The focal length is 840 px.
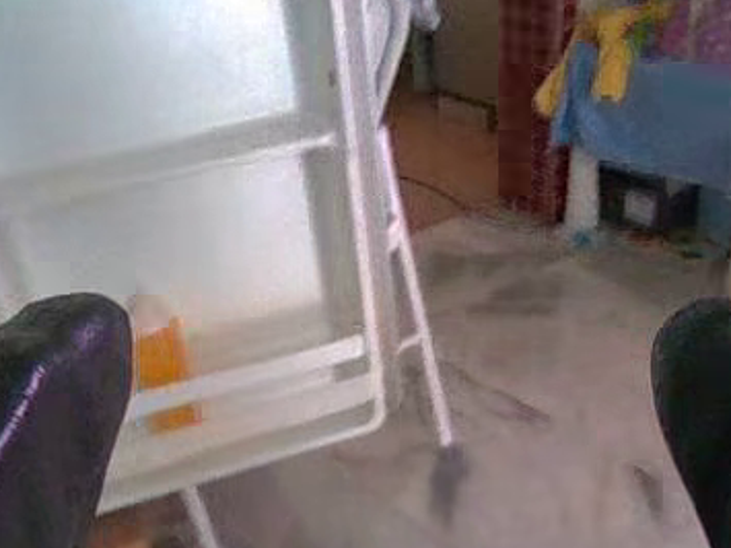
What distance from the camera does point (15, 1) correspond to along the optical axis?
0.668 m

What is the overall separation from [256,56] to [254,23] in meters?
0.029

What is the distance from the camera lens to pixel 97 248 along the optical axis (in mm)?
806

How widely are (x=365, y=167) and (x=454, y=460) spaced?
65.9 cm

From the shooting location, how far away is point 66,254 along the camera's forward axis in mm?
795

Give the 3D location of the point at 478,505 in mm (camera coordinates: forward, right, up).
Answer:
(1210, 163, -338)

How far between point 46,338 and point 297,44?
72.0 cm

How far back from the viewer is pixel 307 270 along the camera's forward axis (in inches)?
35.30

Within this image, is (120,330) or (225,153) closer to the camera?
(120,330)

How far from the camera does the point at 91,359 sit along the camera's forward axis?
0.088 meters

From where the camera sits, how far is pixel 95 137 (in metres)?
0.747

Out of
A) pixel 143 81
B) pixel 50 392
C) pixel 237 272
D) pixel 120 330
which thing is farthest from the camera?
pixel 237 272

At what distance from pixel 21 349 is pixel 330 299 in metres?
0.827

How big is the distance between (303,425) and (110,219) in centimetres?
29.9

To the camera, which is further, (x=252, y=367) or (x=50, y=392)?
(x=252, y=367)

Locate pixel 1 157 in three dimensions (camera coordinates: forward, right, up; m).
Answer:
(0.729, -0.322, 0.102)

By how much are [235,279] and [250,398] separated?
12.7cm

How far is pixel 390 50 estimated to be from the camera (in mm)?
1039

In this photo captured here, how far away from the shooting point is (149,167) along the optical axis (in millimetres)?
741

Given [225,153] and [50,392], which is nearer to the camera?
[50,392]

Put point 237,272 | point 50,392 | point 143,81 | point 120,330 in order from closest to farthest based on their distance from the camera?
point 50,392 → point 120,330 → point 143,81 → point 237,272

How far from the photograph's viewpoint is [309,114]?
0.786 meters

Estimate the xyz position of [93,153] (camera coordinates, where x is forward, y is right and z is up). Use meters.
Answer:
(0.754, -0.247, 0.109)
